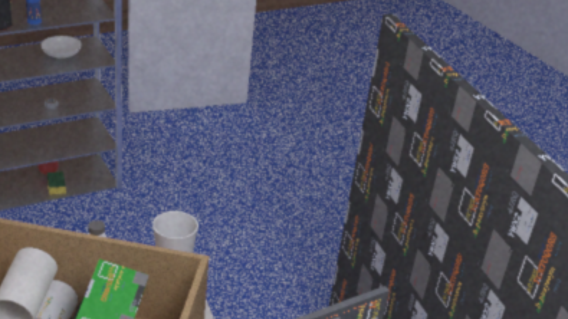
Which is closer: the point at (x=250, y=286), the box located at (x=107, y=313)? Reply in plain English.
=> The box located at (x=107, y=313).
Which is closer: the point at (x=131, y=230), the point at (x=168, y=292)? Reply in plain English.
=> The point at (x=168, y=292).
Which is closer: the mug located at (x=23, y=288), the point at (x=156, y=222)? Reply in plain English.
=> The mug located at (x=23, y=288).
Which is closer: the point at (x=225, y=299), the can located at (x=51, y=316)? Reply in plain English.
=> The can located at (x=51, y=316).
